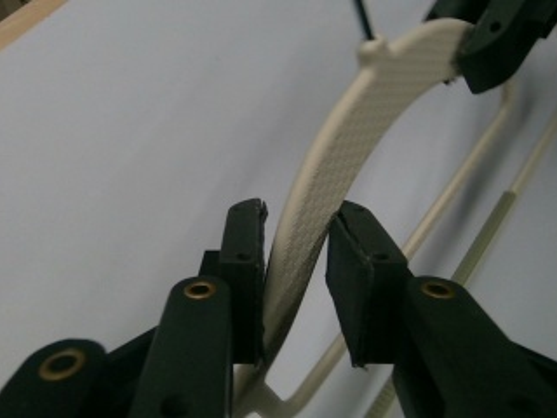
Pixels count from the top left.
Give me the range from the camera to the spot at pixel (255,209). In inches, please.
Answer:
The camera is 4 in from the spot at pixel (255,209).
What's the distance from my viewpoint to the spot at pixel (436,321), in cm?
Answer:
Maybe 7 cm.
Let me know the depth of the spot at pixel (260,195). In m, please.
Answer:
It's 0.24 m away.
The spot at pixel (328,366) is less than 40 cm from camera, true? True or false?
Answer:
True.
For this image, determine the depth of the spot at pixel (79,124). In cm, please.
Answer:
That's 29 cm.
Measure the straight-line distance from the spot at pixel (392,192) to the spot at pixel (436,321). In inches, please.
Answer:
Roughly 7 in in a straight line.
